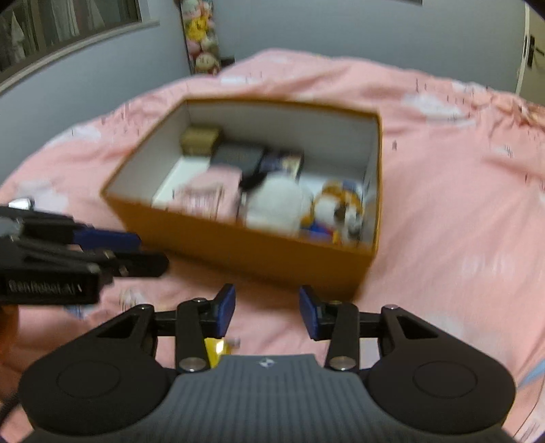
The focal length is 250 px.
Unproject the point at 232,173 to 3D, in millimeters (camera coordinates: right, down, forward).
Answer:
(-47, -74, 332)

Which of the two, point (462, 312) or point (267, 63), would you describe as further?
point (267, 63)

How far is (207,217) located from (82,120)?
1.506m

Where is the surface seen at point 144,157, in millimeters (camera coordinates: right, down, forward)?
(-168, -99, 313)

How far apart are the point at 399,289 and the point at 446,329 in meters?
0.056

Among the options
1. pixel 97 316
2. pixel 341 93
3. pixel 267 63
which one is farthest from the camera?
pixel 267 63

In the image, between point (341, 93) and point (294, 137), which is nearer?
point (294, 137)

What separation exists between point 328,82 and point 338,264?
524 millimetres

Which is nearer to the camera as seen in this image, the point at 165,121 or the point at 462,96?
the point at 165,121

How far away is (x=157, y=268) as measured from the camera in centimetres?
15.8

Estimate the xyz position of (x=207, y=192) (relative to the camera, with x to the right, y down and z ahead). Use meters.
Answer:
(-0.072, -0.044, 0.299)

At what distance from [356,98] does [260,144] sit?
11.87 inches

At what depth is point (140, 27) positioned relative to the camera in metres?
1.186

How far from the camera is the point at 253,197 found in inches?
10.59

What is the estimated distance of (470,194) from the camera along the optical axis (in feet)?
0.662

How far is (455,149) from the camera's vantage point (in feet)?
1.332

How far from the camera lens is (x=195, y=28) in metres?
1.476

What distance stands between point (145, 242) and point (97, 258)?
0.680ft

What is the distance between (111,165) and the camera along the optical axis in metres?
0.342

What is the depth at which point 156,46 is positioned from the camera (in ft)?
4.563

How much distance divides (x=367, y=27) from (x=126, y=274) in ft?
6.647

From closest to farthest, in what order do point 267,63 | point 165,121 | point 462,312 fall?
1. point 462,312
2. point 165,121
3. point 267,63

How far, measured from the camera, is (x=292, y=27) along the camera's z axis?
147.3 centimetres
